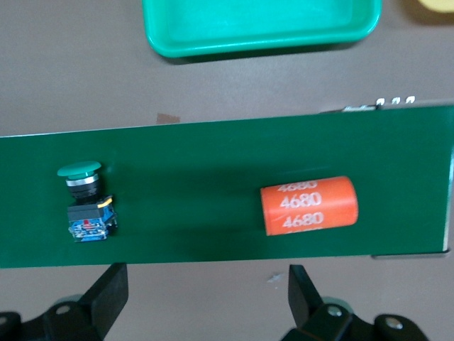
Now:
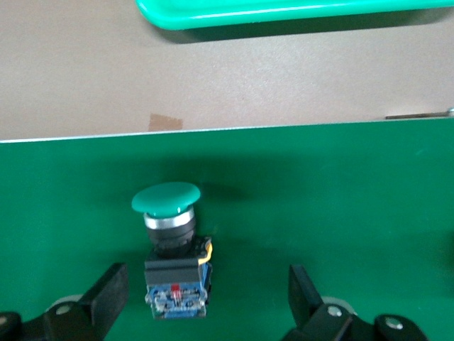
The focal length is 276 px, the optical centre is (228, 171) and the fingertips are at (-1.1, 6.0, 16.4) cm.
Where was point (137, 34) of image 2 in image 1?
[148, 59]
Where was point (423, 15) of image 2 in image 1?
[339, 44]
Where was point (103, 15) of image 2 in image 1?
[124, 46]
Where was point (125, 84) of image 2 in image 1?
[139, 93]
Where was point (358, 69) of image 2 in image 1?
[299, 80]
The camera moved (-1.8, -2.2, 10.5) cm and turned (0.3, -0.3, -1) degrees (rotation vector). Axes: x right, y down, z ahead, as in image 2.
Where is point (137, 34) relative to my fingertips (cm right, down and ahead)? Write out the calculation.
Match in image 1: (148, 59)
Lens distortion: small
Without the rotation = (148, 59) rotated by (-0.3, 0.3, 1) degrees = (152, 59)
Disparity in y = 59 - 34 = 25 px
Pixels from centre = 59 - 171 = -112 px
Depth = (focal length · move down - pixels from centre · move ahead) / disparity = (276 · (-2.2) - (-112) · 10.5) / 25 = (-607.2 - (-1176)) / 25 = 568.8 / 25 = 22.8 cm
Right of the camera ≈ -7.7 cm
Down from the camera ≈ -11.4 cm
From the fingertips = (right, down, depth) - fingertips = (-7.7, -11.4, 22.8) - (-1.1, 6.0, 16.4) = (-6.6, -17.4, 6.4) cm
Is that point where the fingertips would close? no
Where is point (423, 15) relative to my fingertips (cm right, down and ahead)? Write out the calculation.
Match in image 1: (339, 44)
Lens distortion: small
Without the rotation = (339, 44) rotated by (-0.3, 0.3, 1) degrees = (343, 47)
Disparity in x = 343 - 423 = -80 px
Pixels from centre = 343 - 228 = 115 px
Depth = (focal length · move right - pixels from centre · move ahead) / disparity = (276 · (-1.8) - 115 · 10.5) / (-80) = (-496.8 - 1207.5) / (-80) = -1704.3 / (-80) = 21.3 cm
Right of the camera ≈ 15.2 cm
Down from the camera ≈ -12.2 cm
From the fingertips = (right, down, depth) - fingertips = (15.2, -12.2, 21.3) - (-1.1, 6.0, 16.4) = (16.3, -18.2, 4.9) cm
Is that point where the fingertips would close? no
